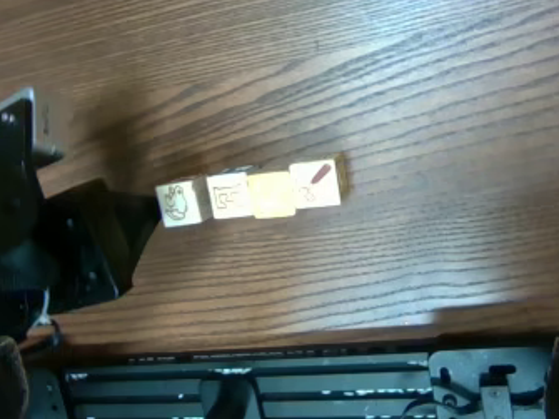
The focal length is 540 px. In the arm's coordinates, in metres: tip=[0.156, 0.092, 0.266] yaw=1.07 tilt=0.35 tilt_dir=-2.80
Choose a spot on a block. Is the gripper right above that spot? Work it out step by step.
Block: pixel (181, 196)
Where the gripper would land: (396, 143)
Gap right in the picture ≈ -0.145 m
Gap up in the picture ≈ -0.039 m
Picture right, in the arm's axes = (cos(yaw), sin(yaw)) = (cos(1.07), sin(1.07)) = (0.480, 0.877)
Picture up, in the arm's axes = (-sin(yaw), cos(yaw)) = (-0.877, 0.480)
Move = gap right · picture right + gap up · picture up = -0.145 · (0.480, 0.877) + (-0.039) · (-0.877, 0.480) = (-0.035, -0.146) m
New position = tip + move = (0.156, 0.092) + (-0.035, -0.146) = (0.121, -0.054) m
Distance to move = √((-0.035)² + (-0.146)²) = 0.150 m
Lined up (within 0.02 m)? 0.150 ≥ 0.02, so no
